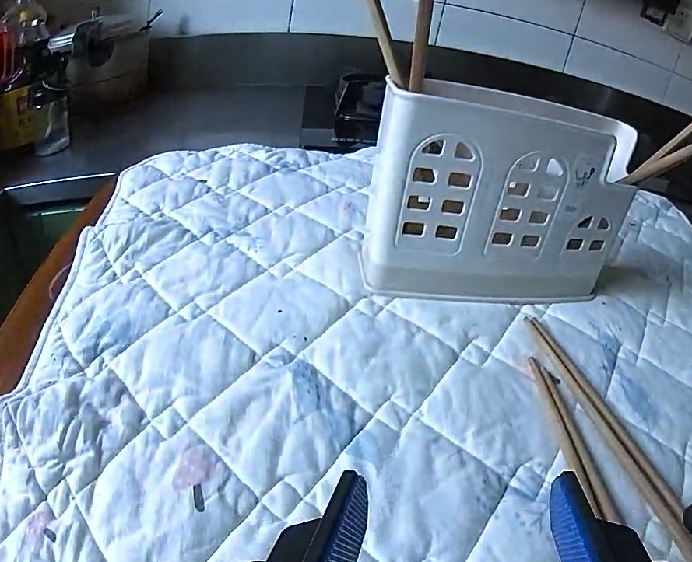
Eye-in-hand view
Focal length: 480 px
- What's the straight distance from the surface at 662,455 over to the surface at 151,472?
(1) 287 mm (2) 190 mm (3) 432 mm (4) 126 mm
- 1
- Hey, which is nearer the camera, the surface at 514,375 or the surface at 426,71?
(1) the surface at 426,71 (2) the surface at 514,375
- 2
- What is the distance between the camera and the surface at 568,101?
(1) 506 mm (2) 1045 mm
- 2
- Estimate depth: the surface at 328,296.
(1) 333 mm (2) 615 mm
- 1
